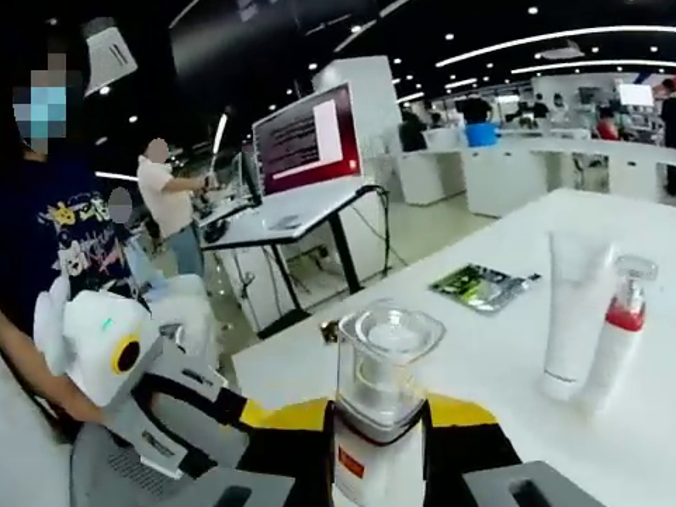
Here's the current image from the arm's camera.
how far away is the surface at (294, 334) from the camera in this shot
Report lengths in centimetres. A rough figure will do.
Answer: Approx. 51 centimetres.
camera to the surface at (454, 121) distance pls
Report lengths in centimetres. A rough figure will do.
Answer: Approx. 456 centimetres.
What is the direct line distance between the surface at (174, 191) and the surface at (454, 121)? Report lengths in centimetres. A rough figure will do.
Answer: Approx. 455 centimetres.
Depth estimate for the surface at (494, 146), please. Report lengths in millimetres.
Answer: Approx. 2572 millimetres.
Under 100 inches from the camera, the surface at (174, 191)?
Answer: Yep.
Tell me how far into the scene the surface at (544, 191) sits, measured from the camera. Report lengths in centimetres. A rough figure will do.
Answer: Approx. 236 centimetres.
